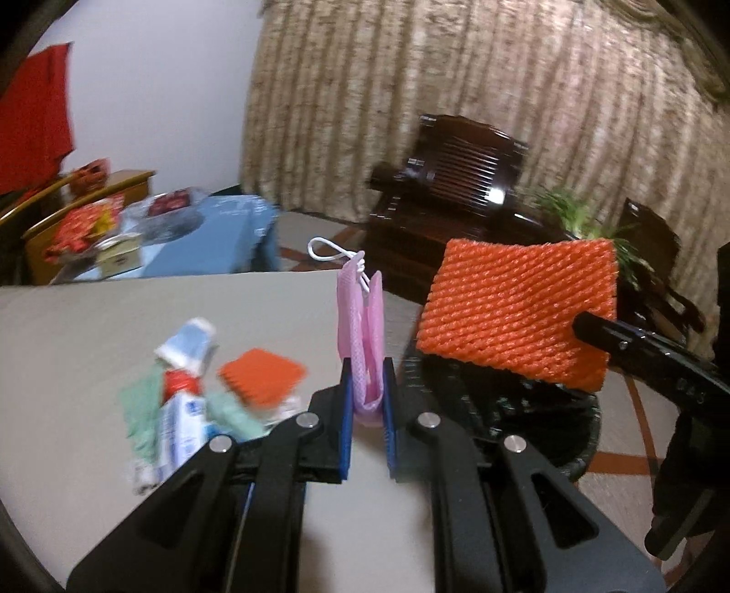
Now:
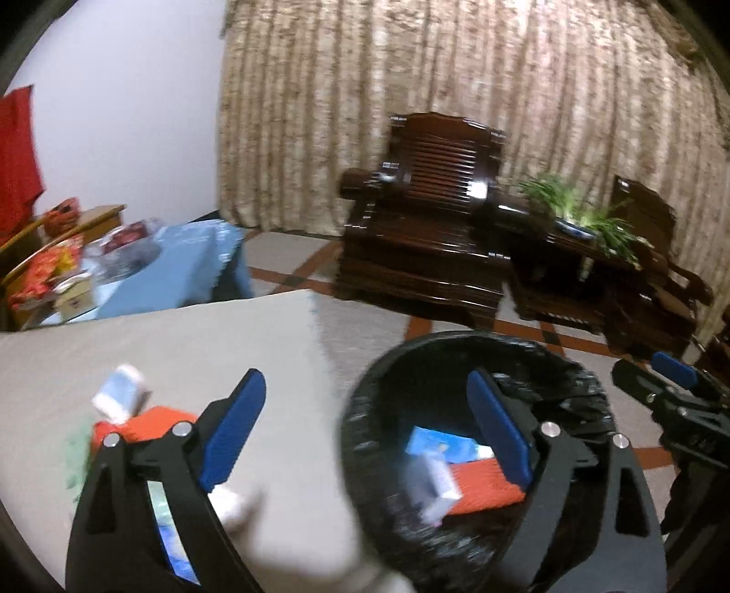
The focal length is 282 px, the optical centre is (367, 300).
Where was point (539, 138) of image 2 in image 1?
[559, 154]
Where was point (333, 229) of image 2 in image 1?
[351, 215]
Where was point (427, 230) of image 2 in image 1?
[445, 228]
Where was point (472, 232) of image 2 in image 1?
[487, 234]
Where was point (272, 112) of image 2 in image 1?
[304, 96]
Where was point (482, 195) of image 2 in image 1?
[500, 201]
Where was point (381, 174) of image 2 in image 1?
[408, 170]
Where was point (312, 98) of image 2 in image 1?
[345, 87]
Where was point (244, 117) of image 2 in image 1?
[276, 97]
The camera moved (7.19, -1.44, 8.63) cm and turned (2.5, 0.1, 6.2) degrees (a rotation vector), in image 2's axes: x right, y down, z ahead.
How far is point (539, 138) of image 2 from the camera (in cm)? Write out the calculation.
Match in image 1: (559, 154)
Lens distortion: too large to triangulate
Depth by eye ~ 134.1 cm
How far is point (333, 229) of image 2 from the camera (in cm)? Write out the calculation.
Match in image 1: (351, 215)
Lens distortion: small
Corrected for the turn = (351, 215) rotated by (-2.5, -0.1, -6.2) degrees = (342, 230)
Disparity in x = 342 - 333 = 9 px, too small to triangulate
Depth by eye ~ 213.4 cm
